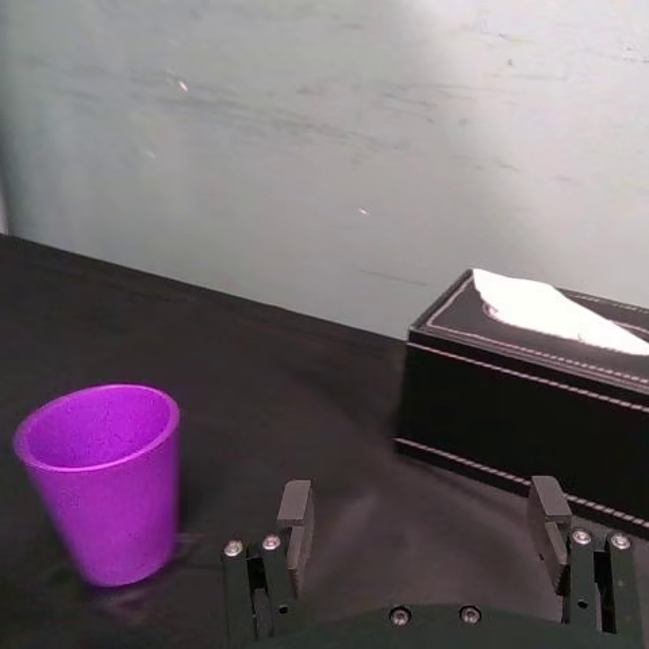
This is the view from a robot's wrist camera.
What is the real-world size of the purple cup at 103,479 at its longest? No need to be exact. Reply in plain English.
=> Around 4 inches, longest side.
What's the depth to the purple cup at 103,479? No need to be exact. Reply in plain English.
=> The depth is 8 inches.
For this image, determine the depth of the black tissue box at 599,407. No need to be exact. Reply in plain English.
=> Close to 11 inches.
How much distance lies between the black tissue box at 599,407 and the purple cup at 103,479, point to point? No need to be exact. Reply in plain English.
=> It's about 10 inches.
